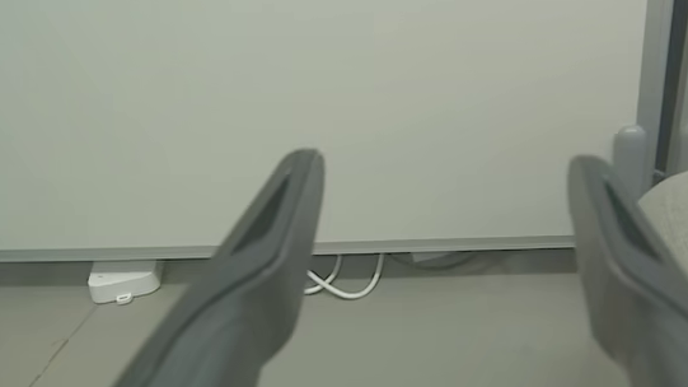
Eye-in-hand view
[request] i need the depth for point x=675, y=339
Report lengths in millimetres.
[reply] 70 mm
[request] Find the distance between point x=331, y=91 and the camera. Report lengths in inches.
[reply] 30.2 in
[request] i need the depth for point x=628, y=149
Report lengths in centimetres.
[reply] 73.6 cm
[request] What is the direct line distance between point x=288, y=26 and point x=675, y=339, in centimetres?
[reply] 70.5 cm
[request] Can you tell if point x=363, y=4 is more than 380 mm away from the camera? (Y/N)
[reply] Y
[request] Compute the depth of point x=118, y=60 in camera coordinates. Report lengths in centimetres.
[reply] 79.3 cm
